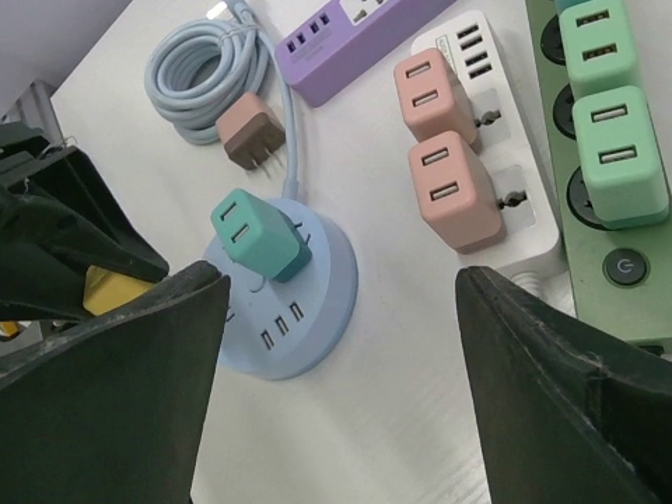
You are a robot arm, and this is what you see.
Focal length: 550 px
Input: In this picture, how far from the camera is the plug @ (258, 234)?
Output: The plug @ (258, 234) appears at a camera distance of 0.279 m.
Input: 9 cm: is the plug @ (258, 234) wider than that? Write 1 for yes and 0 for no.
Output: 0
